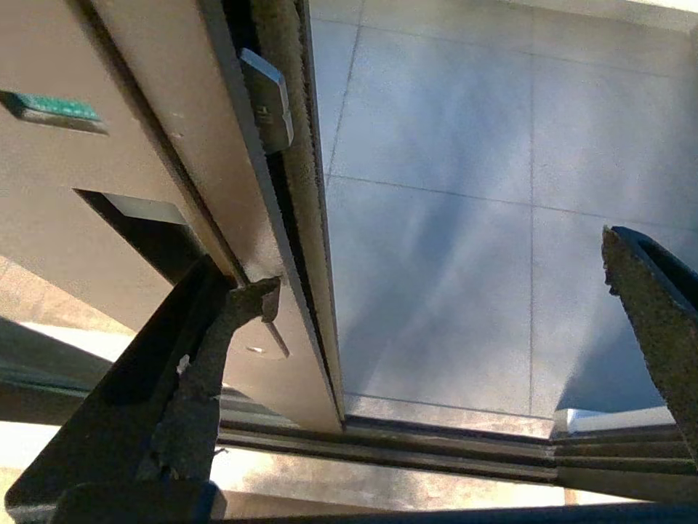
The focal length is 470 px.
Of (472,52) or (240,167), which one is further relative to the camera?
(472,52)

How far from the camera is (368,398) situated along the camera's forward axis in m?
1.19

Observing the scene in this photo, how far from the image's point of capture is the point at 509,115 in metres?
1.46

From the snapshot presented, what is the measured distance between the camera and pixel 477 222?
1.34 meters

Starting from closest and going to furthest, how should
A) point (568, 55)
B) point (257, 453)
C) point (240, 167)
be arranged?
point (240, 167), point (257, 453), point (568, 55)

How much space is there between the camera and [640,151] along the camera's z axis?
1.40m

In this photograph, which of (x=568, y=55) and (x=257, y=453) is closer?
(x=257, y=453)

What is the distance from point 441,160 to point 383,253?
35.4cm

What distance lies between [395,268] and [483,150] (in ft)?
1.57

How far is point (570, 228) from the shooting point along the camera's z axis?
4.348 ft

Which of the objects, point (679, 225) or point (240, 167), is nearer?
point (240, 167)

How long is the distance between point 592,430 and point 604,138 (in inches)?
36.74

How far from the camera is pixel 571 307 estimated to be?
1249 millimetres

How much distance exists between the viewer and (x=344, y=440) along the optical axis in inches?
44.25

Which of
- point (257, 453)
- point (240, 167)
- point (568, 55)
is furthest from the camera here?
point (568, 55)

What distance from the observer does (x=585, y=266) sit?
1.29 meters

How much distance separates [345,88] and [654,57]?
1087 millimetres

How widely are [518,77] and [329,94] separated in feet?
2.08

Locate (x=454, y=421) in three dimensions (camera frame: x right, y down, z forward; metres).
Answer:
(0.270, 0.405, 1.164)

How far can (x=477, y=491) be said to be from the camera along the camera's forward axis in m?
1.07

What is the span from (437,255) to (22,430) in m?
1.07

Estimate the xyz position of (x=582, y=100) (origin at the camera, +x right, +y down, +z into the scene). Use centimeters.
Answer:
(77.1, -53.4, 146.9)

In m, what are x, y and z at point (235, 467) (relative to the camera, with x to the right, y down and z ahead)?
(-0.261, 0.479, 1.111)
